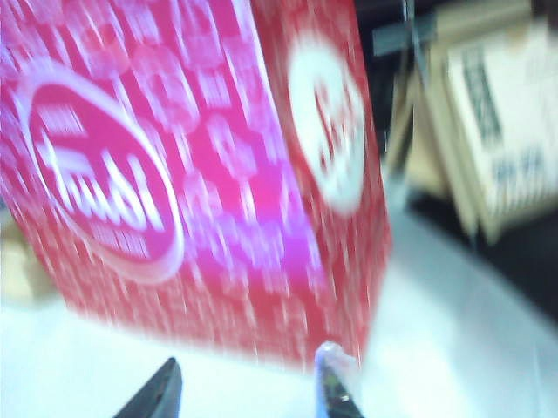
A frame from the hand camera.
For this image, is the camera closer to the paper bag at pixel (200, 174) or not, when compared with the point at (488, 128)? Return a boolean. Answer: true
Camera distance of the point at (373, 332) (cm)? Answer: 23.8 centimeters
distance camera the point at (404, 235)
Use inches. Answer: 11.8 inches
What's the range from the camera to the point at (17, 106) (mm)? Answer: 214 millimeters
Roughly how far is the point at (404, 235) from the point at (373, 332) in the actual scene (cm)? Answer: 9.0 centimeters
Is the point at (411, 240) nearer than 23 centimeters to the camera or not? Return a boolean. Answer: false
